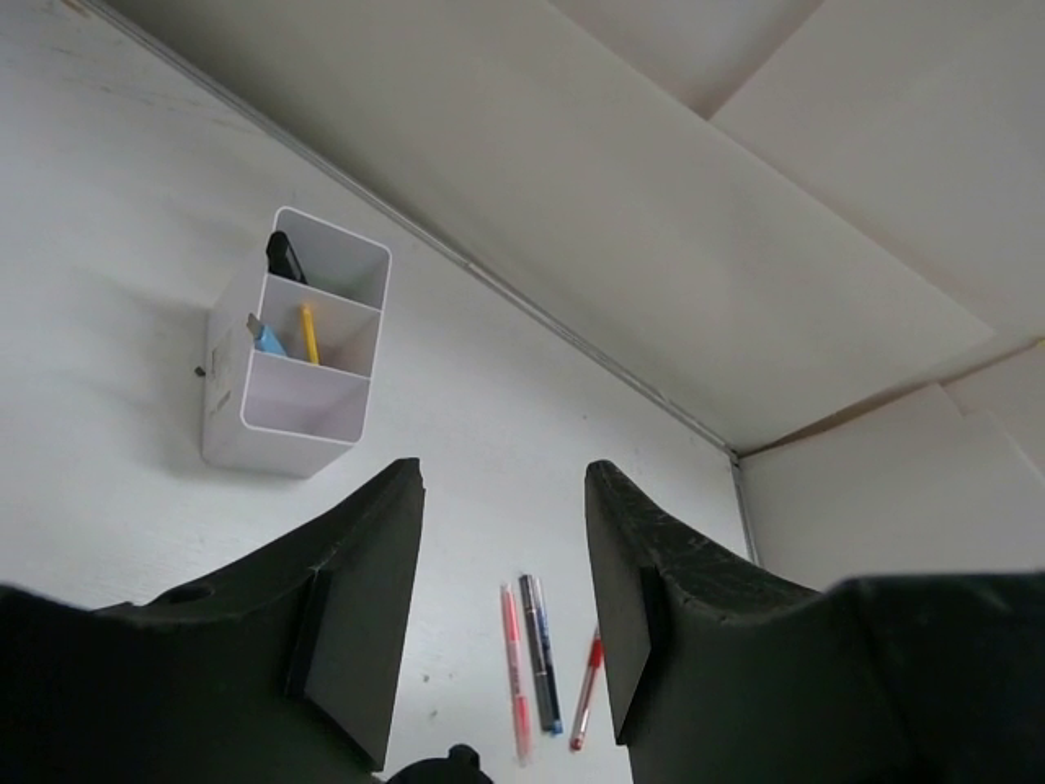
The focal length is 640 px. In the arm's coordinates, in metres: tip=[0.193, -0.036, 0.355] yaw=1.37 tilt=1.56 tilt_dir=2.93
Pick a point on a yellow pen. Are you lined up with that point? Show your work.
Yellow pen: at (306, 309)
Where the gripper would land if lowered vertically: (97, 721)
Offset right in the image ≈ 0.016 m
Offset up in the image ≈ 0.266 m
Image right, in the arm's axes = (cos(yaw), sin(yaw)) = (cos(1.37), sin(1.37)) = (0.199, 0.980)
Image up, in the arm's axes = (-sin(yaw), cos(yaw)) = (-0.980, 0.199)
Move = offset right × image right + offset up × image up = 0.016 × (0.199, 0.980) + 0.266 × (-0.980, 0.199) = (-0.257, 0.069) m
New position = tip + move = (0.193, -0.036) + (-0.257, 0.069) = (-0.064, 0.033) m
Length of the move = √((-0.257)² + 0.069²) = 0.266 m
Lined up (within 0.02 m)? 0.266 ≥ 0.02, so no
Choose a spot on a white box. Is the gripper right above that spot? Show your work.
White box: at (281, 415)
Where the gripper would land if lowered vertically: (97, 721)
Offset right in the image ≈ 0.043 m
Offset up in the image ≈ 0.223 m
Image right, in the arm's axes = (cos(yaw), sin(yaw)) = (cos(1.37), sin(1.37)) = (0.199, 0.980)
Image up, in the arm's axes = (-sin(yaw), cos(yaw)) = (-0.980, 0.199)
Move = offset right × image right + offset up × image up = 0.043 × (0.199, 0.980) + 0.223 × (-0.980, 0.199) = (-0.210, 0.087) m
New position = tip + move = (0.193, -0.036) + (-0.210, 0.087) = (-0.017, 0.051) m
Length of the move = √((-0.210)² + 0.087²) = 0.227 m
Lined up (within 0.02 m)? 0.227 ≥ 0.02, so no
